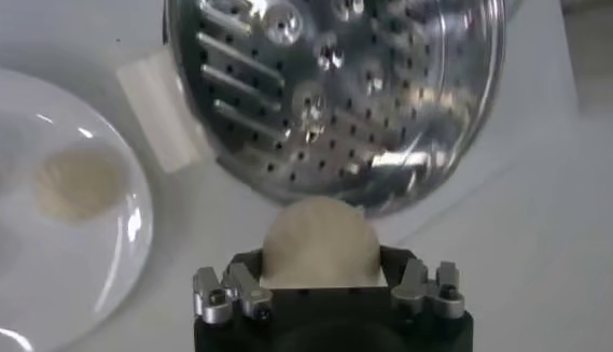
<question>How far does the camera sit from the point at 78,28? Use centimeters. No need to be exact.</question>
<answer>40 centimeters.</answer>
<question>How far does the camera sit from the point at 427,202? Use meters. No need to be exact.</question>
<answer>0.60 meters.</answer>
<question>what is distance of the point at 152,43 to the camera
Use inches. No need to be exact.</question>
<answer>17 inches.</answer>
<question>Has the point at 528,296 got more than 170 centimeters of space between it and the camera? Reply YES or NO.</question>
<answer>NO.</answer>
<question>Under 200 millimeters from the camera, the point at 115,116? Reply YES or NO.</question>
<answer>NO.</answer>
